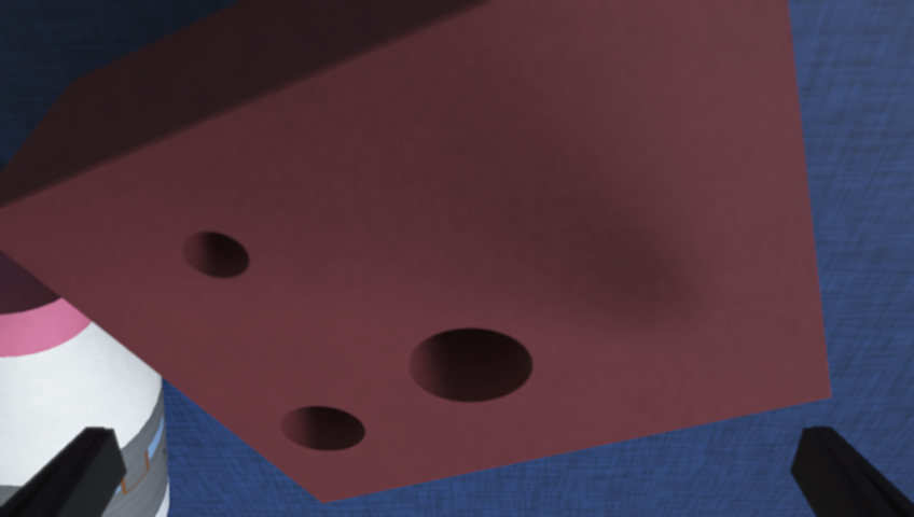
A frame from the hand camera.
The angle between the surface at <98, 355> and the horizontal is 72 degrees.
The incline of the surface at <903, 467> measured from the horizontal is 0 degrees.
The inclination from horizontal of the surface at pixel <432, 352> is 90 degrees.
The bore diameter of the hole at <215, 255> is 11 millimeters.
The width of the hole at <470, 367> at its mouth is 24 millimeters.
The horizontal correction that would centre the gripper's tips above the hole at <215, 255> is 43 millimeters.
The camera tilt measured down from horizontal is 45 degrees.
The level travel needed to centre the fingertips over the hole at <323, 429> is 45 millimeters.
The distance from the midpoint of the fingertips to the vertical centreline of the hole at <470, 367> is 12 millimeters.
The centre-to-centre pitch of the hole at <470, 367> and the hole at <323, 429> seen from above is 39 millimeters.
